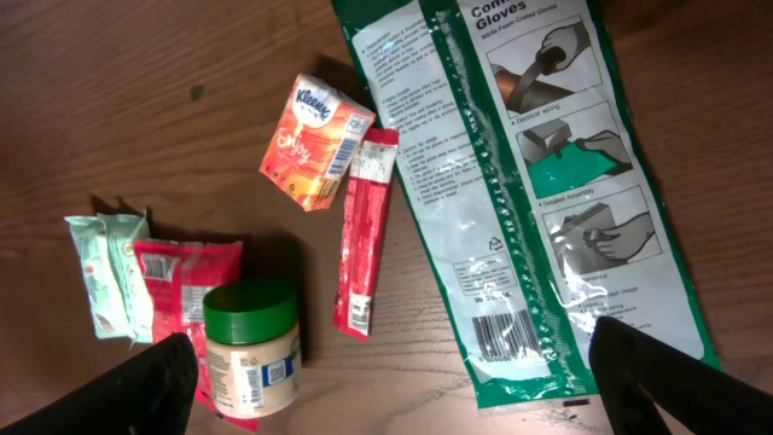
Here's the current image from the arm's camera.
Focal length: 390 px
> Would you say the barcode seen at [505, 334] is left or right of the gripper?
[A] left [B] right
B
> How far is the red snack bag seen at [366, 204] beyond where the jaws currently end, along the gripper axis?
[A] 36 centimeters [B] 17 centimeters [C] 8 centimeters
B
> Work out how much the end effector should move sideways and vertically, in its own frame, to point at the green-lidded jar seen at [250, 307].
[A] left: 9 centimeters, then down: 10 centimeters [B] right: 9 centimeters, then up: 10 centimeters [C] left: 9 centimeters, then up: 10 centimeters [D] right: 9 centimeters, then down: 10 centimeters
A
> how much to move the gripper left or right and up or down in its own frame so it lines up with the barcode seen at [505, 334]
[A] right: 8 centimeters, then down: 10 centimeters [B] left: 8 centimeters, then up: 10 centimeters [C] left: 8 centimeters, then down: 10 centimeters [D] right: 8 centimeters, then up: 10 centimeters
A
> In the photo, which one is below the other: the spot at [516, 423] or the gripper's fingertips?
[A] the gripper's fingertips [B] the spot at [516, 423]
B
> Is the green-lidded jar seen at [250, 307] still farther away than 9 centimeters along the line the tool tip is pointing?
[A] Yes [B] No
A
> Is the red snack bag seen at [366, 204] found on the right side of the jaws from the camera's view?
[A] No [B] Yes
A
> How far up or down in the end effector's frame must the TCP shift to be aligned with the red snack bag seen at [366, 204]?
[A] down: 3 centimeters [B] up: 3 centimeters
A
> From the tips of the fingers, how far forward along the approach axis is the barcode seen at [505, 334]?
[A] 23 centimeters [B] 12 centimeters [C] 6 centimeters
B
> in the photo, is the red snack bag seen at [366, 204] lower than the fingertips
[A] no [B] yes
A
